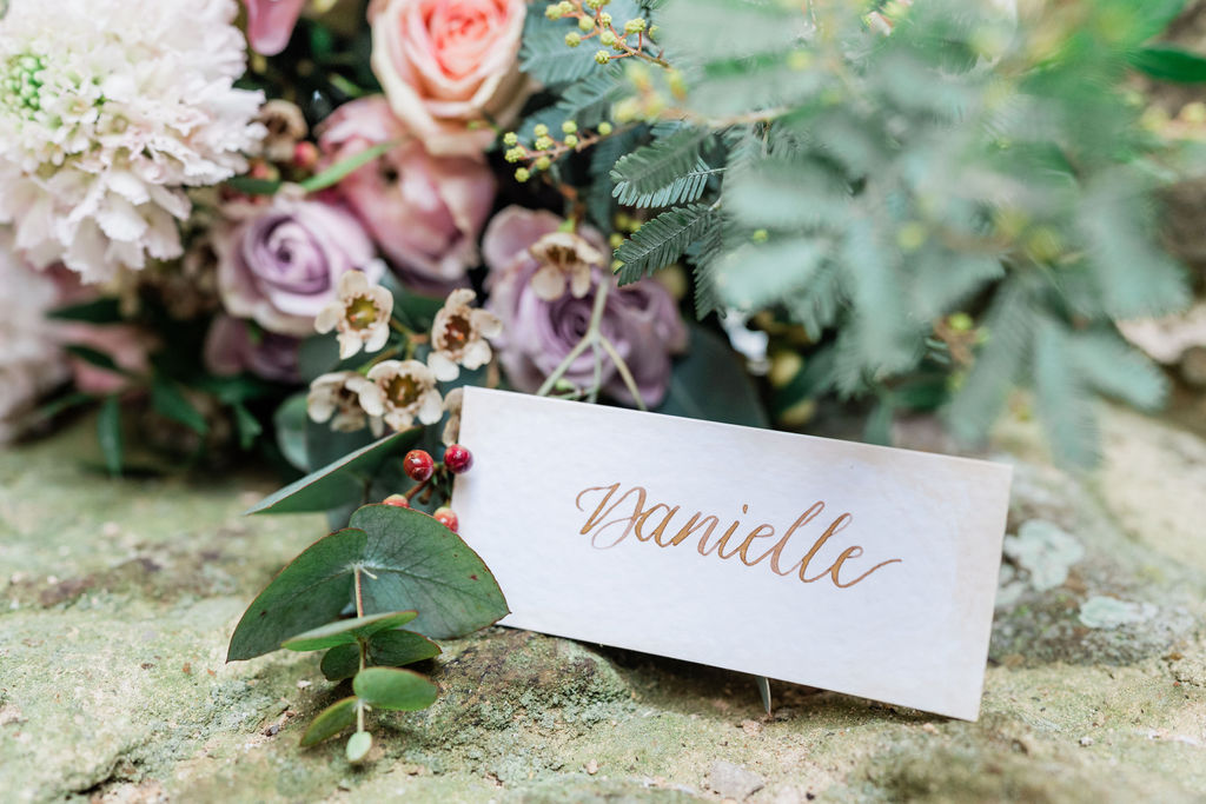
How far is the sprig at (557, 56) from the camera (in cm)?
30.7
